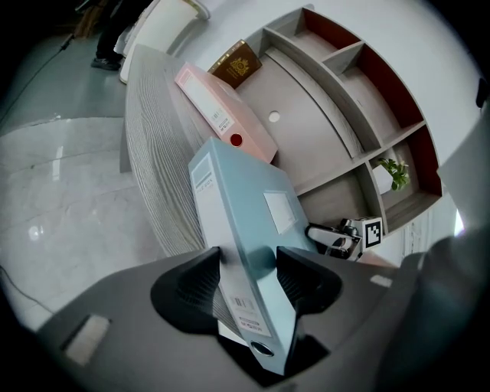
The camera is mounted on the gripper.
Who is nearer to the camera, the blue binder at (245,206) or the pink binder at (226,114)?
blue binder
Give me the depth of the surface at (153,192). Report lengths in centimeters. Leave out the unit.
10.1
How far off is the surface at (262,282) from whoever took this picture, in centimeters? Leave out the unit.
7.7
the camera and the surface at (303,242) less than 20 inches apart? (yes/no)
Yes.
